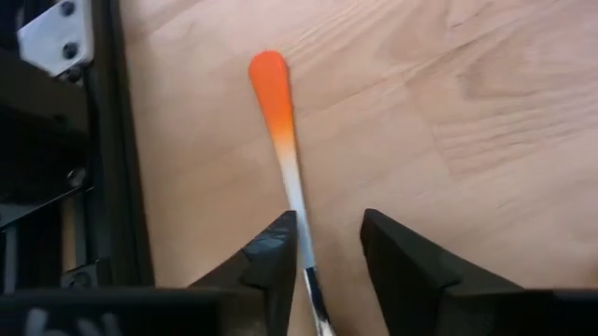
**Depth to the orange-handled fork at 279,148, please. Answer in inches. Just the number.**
4.7

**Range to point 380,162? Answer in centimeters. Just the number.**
10.6

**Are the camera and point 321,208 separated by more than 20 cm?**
no

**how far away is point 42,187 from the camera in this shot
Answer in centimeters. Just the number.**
12.7

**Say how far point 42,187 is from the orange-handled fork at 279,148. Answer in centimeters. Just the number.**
10.3

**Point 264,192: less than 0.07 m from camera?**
no

